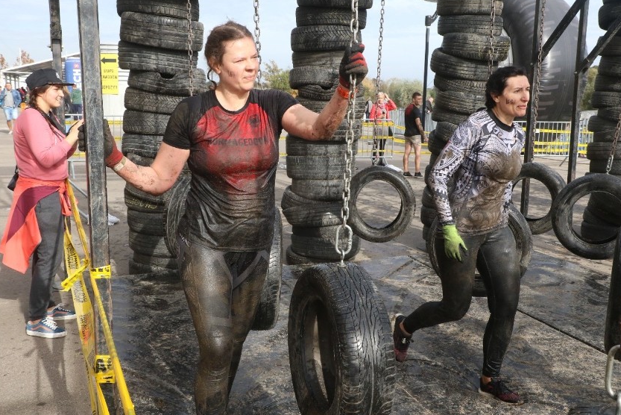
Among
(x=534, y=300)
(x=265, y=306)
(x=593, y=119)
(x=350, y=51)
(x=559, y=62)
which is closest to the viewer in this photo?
(x=350, y=51)

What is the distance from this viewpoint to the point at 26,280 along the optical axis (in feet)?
20.1

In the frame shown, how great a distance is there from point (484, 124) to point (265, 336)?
2.23 meters

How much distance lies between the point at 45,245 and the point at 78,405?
5.16ft

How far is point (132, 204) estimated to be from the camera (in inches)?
236

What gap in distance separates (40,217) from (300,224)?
8.99 ft

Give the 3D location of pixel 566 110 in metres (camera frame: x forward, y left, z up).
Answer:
(18.25, -7.90, 3.00)

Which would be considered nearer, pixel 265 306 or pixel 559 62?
pixel 265 306

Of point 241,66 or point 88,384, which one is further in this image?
point 88,384

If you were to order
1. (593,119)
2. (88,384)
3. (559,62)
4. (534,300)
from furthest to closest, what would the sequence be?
(559,62), (593,119), (534,300), (88,384)

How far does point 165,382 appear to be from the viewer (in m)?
3.68

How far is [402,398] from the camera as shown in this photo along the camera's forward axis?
3497 mm

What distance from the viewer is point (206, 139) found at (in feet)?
8.51

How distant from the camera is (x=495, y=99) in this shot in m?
3.41

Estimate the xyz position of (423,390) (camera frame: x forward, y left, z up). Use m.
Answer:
(3.60, -0.69, -1.11)

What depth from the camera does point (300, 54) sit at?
645cm

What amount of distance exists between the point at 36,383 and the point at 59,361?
355 millimetres

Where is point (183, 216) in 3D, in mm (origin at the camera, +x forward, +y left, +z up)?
(2788, 596, -40)

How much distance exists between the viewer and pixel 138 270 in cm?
614

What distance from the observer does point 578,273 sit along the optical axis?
605 centimetres

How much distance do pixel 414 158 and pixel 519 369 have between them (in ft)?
50.2

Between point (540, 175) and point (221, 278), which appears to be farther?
point (540, 175)

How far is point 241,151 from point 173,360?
1991 mm
